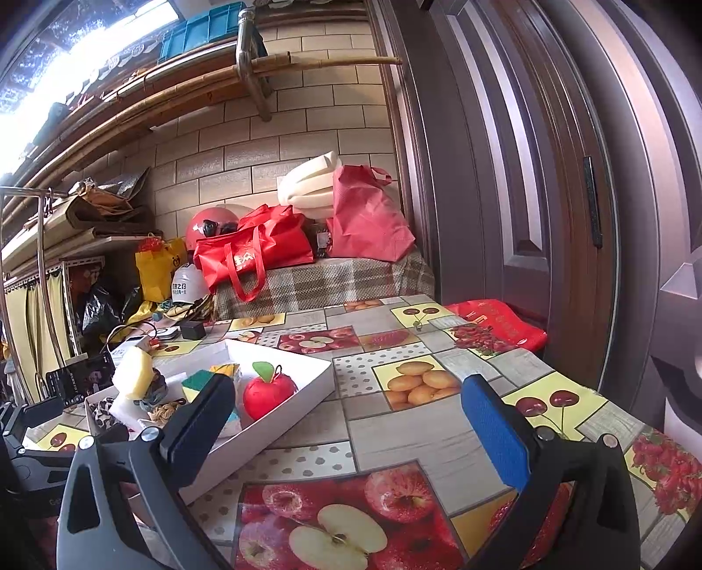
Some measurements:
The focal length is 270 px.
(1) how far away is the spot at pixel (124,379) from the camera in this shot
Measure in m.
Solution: The spot at pixel (124,379) sits about 0.240 m away.
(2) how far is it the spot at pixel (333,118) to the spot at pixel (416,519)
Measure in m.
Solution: Approximately 1.377 m.
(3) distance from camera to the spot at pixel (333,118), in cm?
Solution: Estimated at 107.5 cm.
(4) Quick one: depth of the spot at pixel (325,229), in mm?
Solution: Roughly 1013 mm.
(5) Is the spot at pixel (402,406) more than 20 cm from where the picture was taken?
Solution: yes
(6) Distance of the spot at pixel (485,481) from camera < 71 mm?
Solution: no
